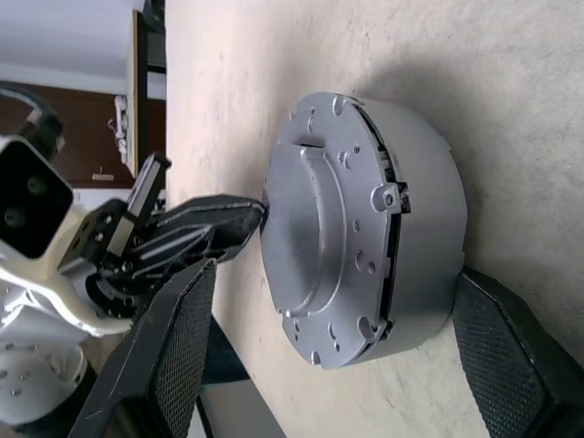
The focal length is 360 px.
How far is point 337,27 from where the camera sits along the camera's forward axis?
0.153m

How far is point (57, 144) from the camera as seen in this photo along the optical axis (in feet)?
0.557

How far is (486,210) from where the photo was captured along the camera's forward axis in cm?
9.5

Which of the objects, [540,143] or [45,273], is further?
[45,273]

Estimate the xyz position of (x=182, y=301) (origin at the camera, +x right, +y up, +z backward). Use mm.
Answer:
(-22, -18, -76)

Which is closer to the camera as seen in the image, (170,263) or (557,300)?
(557,300)

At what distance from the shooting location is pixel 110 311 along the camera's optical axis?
0.165 metres

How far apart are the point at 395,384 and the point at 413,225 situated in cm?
7.1

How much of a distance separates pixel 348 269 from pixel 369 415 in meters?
0.076

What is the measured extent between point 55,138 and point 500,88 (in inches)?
7.14

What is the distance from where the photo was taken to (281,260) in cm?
12.6

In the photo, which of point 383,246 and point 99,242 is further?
point 99,242

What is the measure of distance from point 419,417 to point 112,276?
0.130m

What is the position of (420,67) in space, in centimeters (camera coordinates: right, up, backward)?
(4.3, 4.8, -11.4)

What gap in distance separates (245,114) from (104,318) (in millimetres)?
155

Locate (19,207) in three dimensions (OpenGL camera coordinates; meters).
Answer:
(-0.111, 0.005, -0.148)

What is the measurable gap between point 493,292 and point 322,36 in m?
0.135

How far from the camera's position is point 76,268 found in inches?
5.79

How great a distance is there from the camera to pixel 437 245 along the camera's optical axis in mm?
83

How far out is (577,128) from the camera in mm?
76

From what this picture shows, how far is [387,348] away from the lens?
92mm
